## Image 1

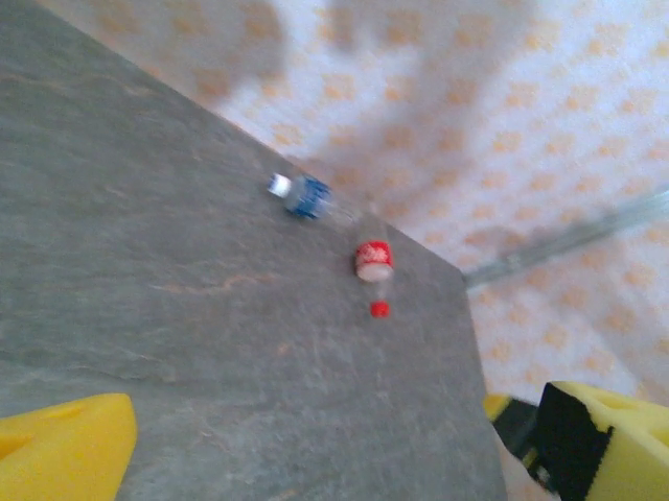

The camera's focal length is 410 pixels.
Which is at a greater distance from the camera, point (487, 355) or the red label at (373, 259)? point (487, 355)
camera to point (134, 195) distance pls 19 inches
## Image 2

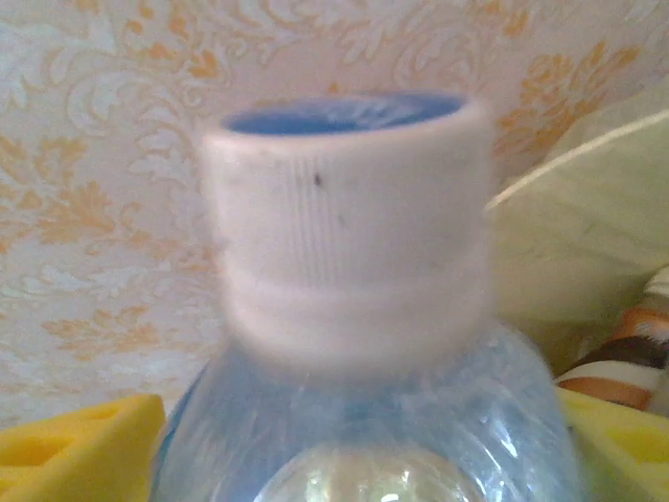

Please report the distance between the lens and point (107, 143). 5 inches
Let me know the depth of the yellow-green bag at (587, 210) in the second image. 6 inches
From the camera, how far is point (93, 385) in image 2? 9 inches
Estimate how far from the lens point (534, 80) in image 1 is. 24 inches
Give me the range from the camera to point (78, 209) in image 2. 5 inches
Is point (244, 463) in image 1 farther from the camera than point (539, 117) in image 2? yes
